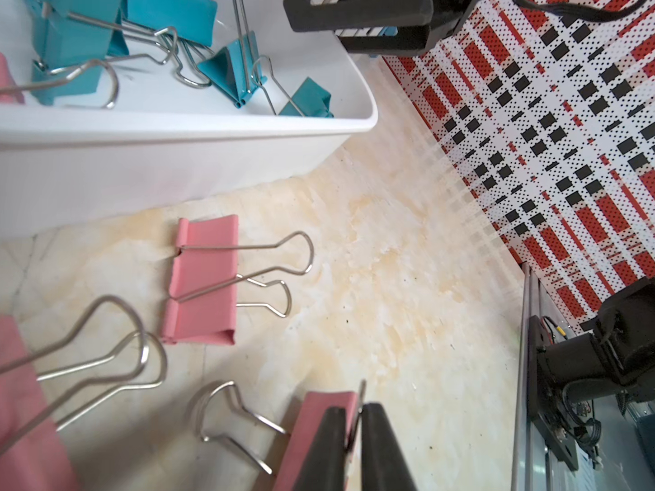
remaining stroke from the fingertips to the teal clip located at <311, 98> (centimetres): 14
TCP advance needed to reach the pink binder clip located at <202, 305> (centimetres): 3
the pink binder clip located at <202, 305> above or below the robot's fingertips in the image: above
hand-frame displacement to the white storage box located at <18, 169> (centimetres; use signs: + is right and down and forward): (-7, -7, 1)
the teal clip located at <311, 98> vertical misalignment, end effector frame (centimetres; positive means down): -8
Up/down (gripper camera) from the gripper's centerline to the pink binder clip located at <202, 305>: up
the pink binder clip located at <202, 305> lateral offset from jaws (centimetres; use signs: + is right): -6
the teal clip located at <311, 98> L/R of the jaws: left
